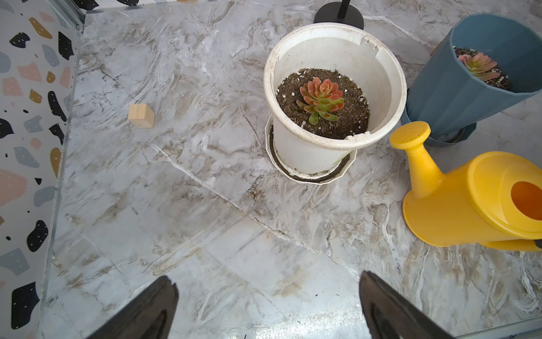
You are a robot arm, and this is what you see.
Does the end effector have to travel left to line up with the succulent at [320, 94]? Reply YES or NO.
NO
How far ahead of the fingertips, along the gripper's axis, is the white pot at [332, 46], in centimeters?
23.8 cm
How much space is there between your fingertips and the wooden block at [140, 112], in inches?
14.3 in
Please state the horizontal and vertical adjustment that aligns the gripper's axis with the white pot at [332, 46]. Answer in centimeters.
right by 8.6 cm, up by 11.9 cm
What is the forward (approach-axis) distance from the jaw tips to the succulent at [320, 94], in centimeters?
20.3 cm
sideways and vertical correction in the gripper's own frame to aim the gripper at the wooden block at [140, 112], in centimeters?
left by 22.4 cm, up by 3.3 cm
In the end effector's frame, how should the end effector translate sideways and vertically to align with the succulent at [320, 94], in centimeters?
right by 6.9 cm, up by 6.6 cm
